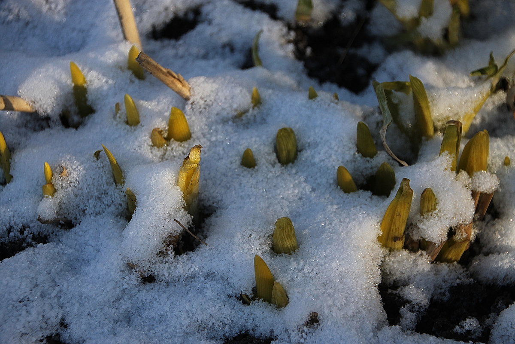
the brown stick on snow @ x=165, y=75 distance from lens (centimeters)	46
line length the snow-covered sprout @ x=396, y=217 to the yellow-green shoot @ x=190, y=180 (centimeters)	14
est. distance the brown stick on snow @ x=165, y=75 to the green leaf @ x=385, y=118 (centimeters)	18
estimated depth of the green leaf @ x=385, y=118 (centimeters)	43
the snow-covered sprout @ x=396, y=217 distance from viewpoint (centimeters)	39
